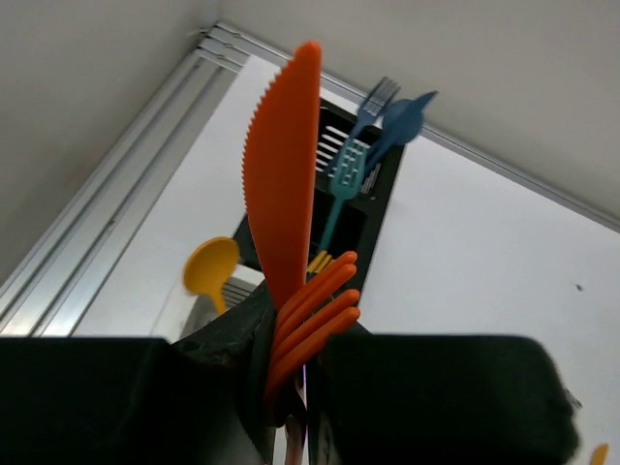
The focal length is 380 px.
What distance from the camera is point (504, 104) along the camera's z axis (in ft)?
1.848

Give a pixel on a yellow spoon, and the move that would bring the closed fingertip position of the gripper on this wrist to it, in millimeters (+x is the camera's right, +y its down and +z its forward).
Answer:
(211, 266), offset (-56, 3, 92)

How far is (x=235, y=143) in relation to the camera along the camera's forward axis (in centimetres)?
47.4

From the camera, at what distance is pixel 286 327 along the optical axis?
0.095 m

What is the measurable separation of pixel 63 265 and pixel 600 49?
0.660 m

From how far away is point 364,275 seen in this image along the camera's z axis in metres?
0.297

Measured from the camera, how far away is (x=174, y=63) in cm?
53.1

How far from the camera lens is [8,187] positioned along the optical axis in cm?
31.9

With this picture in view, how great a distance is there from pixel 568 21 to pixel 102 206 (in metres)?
0.581

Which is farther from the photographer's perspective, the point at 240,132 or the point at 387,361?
the point at 240,132

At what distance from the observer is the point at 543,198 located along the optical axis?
0.615 meters

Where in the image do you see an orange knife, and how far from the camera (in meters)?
(281, 165), 0.090 meters

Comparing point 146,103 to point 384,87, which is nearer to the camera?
point 384,87

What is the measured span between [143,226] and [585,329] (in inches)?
22.92

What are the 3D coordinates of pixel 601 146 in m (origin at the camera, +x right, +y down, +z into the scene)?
(0.443, -0.136, 0.572)

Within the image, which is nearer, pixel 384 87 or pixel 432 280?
pixel 384 87

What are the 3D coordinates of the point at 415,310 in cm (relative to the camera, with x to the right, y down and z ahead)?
(12.4, 8.8, 44.8)

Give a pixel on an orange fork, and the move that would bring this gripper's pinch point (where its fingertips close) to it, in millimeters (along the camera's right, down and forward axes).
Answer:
(326, 316), offset (10, 3, -55)

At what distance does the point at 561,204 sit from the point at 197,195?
584 millimetres

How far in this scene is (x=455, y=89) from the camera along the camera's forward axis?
569 millimetres
